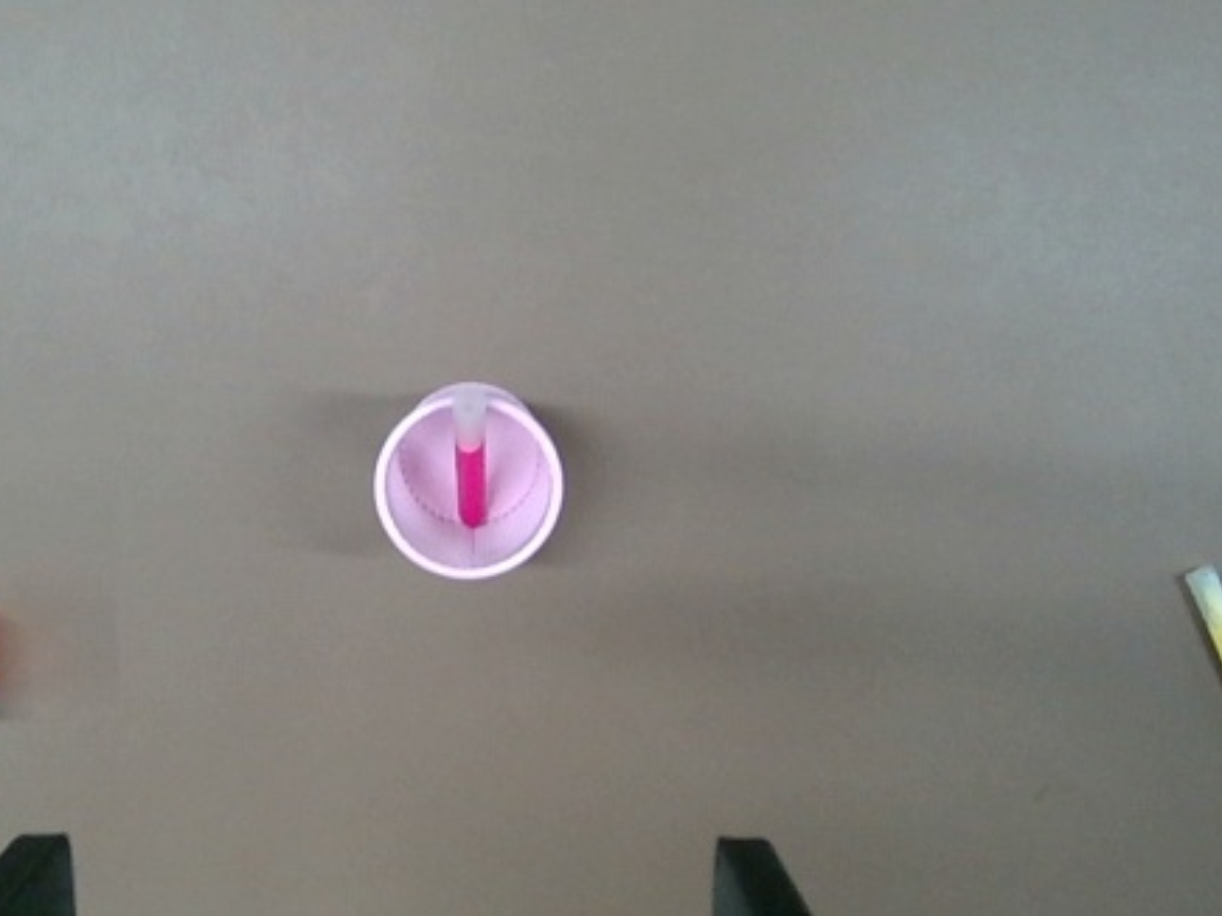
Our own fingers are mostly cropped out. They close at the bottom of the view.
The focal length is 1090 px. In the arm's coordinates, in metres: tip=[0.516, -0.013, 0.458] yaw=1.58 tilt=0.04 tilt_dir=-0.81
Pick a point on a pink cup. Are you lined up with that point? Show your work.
Pink cup: at (431, 538)
Where the gripper would land: (470, 514)
Error right in the picture ≈ -0.019 m
Error up in the picture ≈ -0.008 m
Picture right, in the arm's axes = (cos(yaw), sin(yaw)) = (cos(1.58), sin(1.58)) = (-0.009, 1.000)
Picture up, in the arm's axes = (-sin(yaw), cos(yaw)) = (-1.000, -0.009)
Move = error right × picture right + error up × picture up = -0.019 × (-0.009, 1.000) + (-0.008) × (-1.000, -0.009) = (0.008, -0.019) m
New position = tip + move = (0.516, -0.013) + (0.008, -0.019) = (0.524, -0.032) m
Distance to move = √(0.008² + (-0.019)²) = 0.021 m
Lined up (within 0.02 m)? 0.021 ≥ 0.02, so no
